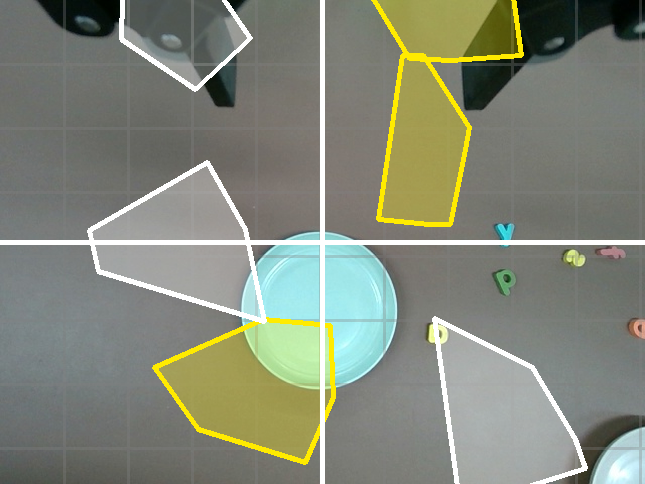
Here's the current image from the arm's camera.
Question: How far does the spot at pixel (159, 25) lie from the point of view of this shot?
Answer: Approx. 9.8 cm.

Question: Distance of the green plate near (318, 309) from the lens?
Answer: Approx. 51.3 cm.

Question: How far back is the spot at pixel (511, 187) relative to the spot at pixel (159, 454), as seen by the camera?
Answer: Approx. 8.2 cm.

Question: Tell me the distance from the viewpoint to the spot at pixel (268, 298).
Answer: Approx. 51.4 cm.

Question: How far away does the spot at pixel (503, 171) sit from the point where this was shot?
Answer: Approx. 56.9 cm.

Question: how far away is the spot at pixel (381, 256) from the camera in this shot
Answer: Approx. 53.9 cm.

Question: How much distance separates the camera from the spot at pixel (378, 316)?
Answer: Approx. 50.7 cm.

